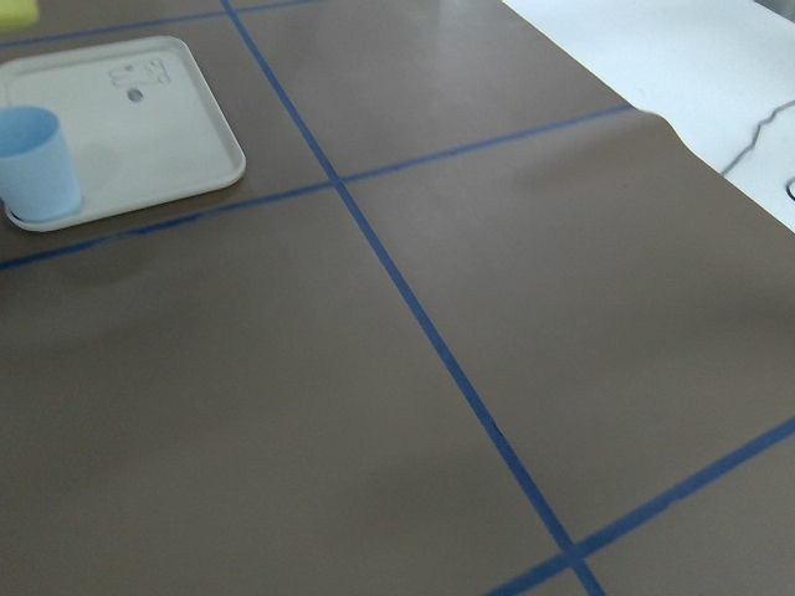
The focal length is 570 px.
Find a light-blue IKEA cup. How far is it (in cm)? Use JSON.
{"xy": [40, 186], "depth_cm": 49.1}
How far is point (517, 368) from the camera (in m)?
0.457
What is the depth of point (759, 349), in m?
0.482
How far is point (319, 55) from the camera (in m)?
0.756
